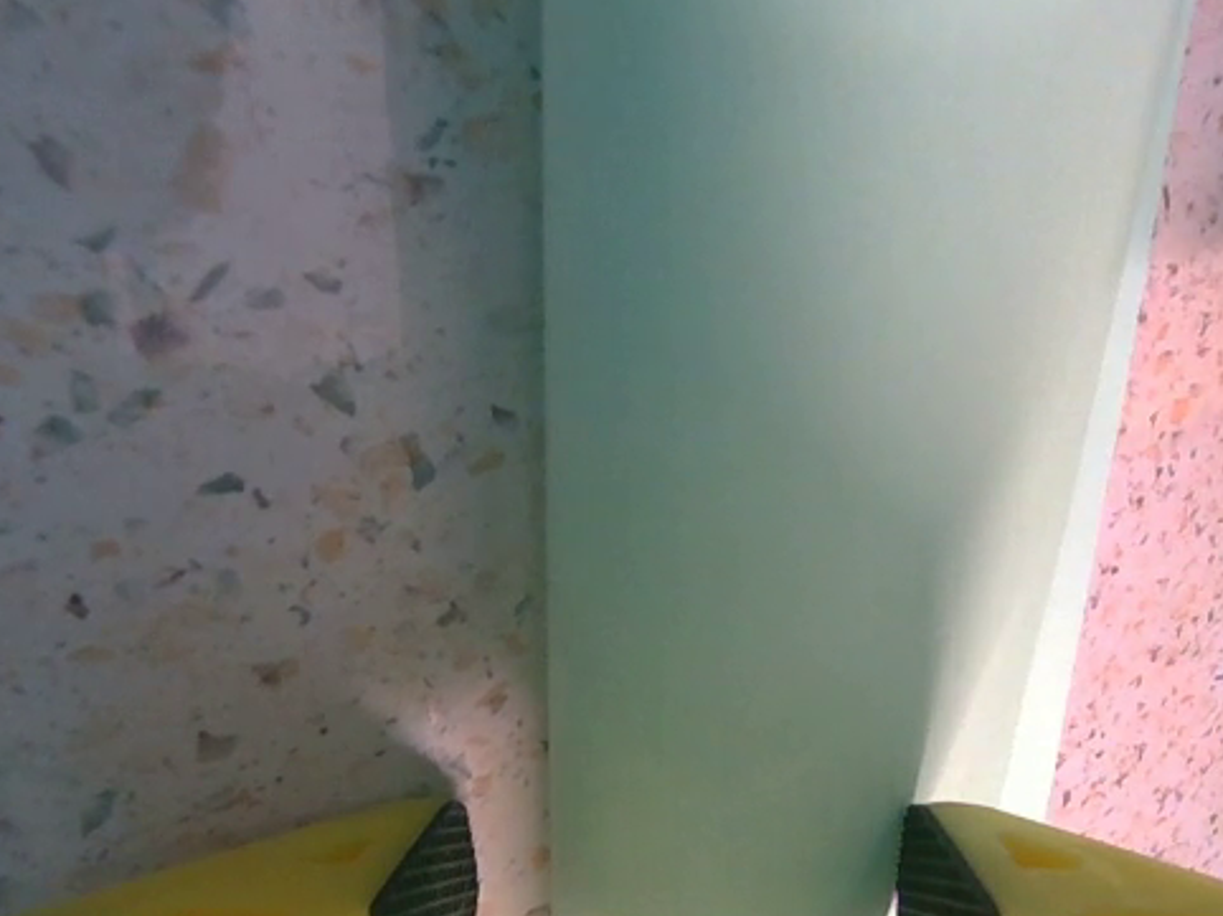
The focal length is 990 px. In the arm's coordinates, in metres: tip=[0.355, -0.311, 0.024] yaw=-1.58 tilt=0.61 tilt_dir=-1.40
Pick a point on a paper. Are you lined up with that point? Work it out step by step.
Paper: pixel (848, 331)
Where the gripper would land if lowered vertically: (663, 822)
Offset right in the image ≈ 0.017 m
Offset up in the image ≈ 0.047 m
Image right, in the arm's axes = (cos(yaw), sin(yaw)) = (cos(-1.58), sin(-1.58)) = (-0.009, -1.000)
Image up, in the arm's axes = (-sin(yaw), cos(yaw)) = (1.000, -0.009)
Move = offset right * image right + offset up * image up = 0.017 * (-0.009, -1.000) + 0.047 * (1.000, -0.009) = (0.047, -0.017) m
New position = tip + move = (0.355, -0.311) + (0.047, -0.017) = (0.402, -0.328) m
Length of the move = sqrt(0.047^2 + (-0.017)^2) = 0.050 m
Lined up (within 0.02 m)? 0.050 >= 0.02, so no
